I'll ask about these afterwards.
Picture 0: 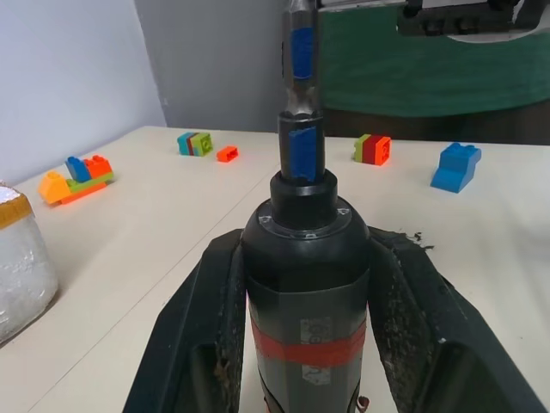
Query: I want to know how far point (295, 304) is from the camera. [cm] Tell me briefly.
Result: The depth is 7.8 cm.
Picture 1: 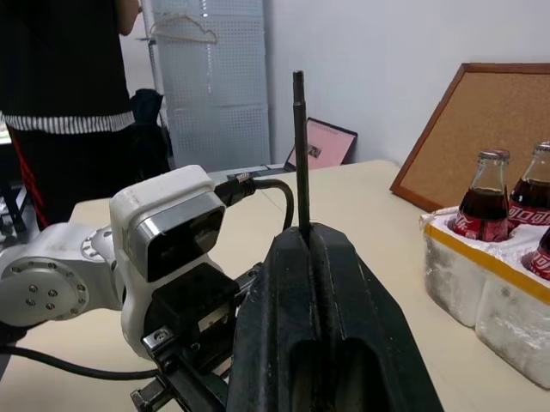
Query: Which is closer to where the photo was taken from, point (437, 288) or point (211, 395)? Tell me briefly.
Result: Point (211, 395) is closest.
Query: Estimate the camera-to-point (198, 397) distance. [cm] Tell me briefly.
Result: Depth: 14.1 cm.
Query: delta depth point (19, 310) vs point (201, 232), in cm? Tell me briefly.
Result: Looks like 5.8 cm.
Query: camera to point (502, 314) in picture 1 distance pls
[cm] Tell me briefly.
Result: I'd say 31.2 cm.
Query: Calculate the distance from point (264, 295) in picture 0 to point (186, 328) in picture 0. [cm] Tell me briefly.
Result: Close to 2.4 cm.
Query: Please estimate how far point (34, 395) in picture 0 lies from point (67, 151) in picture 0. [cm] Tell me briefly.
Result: approx 52.8 cm
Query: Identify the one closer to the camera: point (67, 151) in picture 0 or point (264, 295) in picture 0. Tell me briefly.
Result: The closer one is point (264, 295) in picture 0.
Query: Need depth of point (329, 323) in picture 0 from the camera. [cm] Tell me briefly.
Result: Somewhere near 8.1 cm.
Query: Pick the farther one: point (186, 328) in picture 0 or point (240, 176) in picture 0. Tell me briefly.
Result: Point (240, 176) in picture 0, I'd say.
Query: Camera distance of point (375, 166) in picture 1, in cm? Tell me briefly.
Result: Roughly 83.6 cm.
